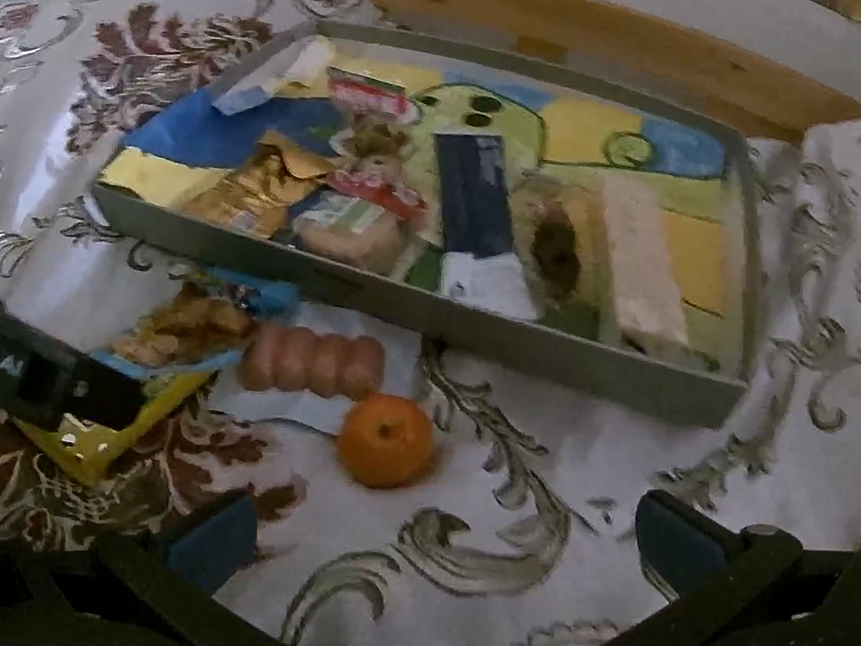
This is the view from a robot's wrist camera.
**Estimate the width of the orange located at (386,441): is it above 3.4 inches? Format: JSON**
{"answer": false}

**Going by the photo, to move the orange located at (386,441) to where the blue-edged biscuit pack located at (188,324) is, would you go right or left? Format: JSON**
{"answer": "left"}

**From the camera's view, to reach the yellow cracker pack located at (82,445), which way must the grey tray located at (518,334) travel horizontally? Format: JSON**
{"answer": "left"}

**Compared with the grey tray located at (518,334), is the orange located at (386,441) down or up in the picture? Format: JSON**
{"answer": "down"}

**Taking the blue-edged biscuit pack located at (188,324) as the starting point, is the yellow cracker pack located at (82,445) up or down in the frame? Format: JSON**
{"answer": "down"}

